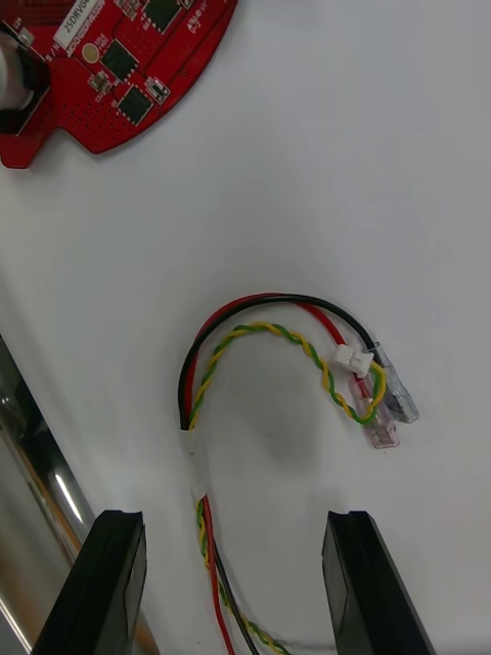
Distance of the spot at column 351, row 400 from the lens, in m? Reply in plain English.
From the viewpoint of this photo, the spot at column 351, row 400 is 0.111 m away.

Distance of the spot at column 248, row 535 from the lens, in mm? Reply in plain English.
In camera coordinates, the spot at column 248, row 535 has a depth of 129 mm.

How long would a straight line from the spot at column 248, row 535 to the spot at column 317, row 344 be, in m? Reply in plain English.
The Euclidean distance from the spot at column 248, row 535 to the spot at column 317, row 344 measures 0.068 m.

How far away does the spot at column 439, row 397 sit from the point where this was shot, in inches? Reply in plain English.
In this image, the depth of the spot at column 439, row 397 is roughly 4.3 in.

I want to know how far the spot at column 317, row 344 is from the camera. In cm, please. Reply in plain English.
The range from the camera to the spot at column 317, row 344 is 10.7 cm.

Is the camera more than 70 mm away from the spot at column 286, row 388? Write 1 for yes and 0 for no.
1

